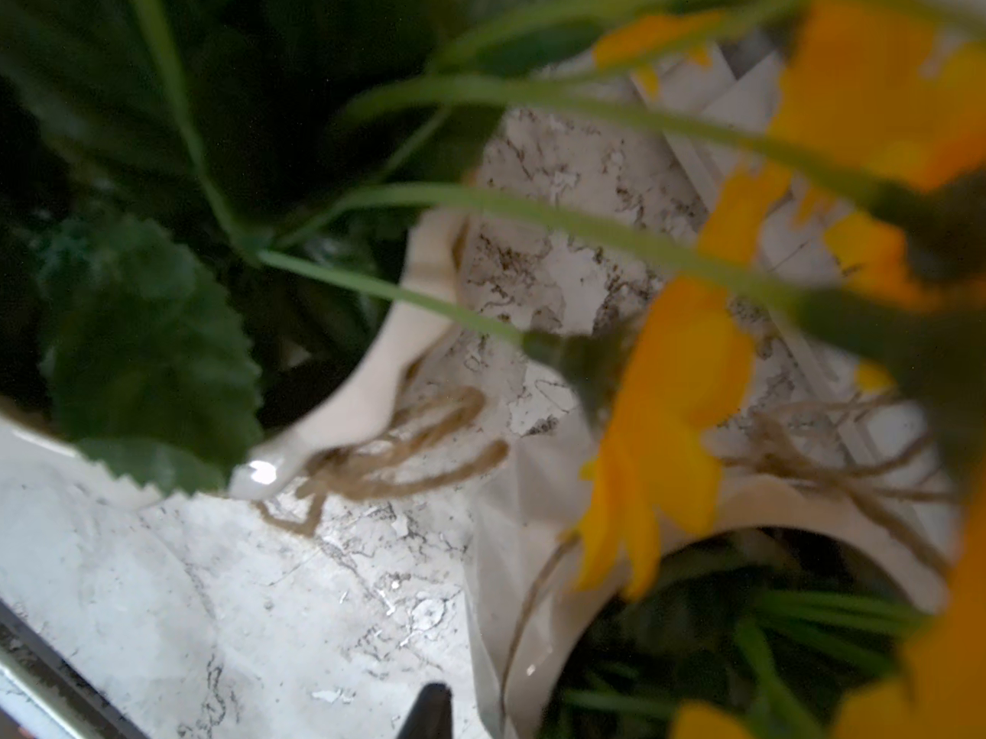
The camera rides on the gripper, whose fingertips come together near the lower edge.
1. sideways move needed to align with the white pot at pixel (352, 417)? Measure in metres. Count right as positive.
-0.021
